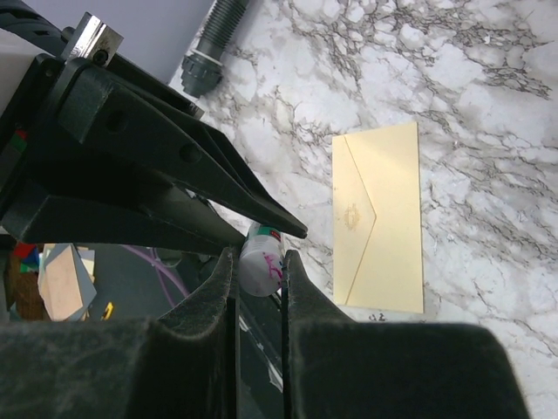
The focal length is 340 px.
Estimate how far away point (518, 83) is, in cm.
34.5
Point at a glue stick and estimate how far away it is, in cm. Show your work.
Location: (262, 255)
Opposite edges: (240, 258), (282, 261)
Span in the image = sqrt((282 - 240)**2 + (261 - 258)**2) = 42 px
Physical span ~ 1.7 cm
Distance from the camera = focal length * physical span / span in the image = 340 * 1.7 / 42 = 13.8 cm
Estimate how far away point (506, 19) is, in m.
0.36
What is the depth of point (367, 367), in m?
0.03
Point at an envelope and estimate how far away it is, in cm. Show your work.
Location: (377, 182)
Opposite edges: (374, 130), (378, 308)
Span in the image = sqrt((378 - 374)**2 + (308 - 130)**2) = 178 px
Physical span ~ 21.8 cm
Distance from the camera = focal length * physical span / span in the image = 340 * 21.8 / 178 = 41.6 cm
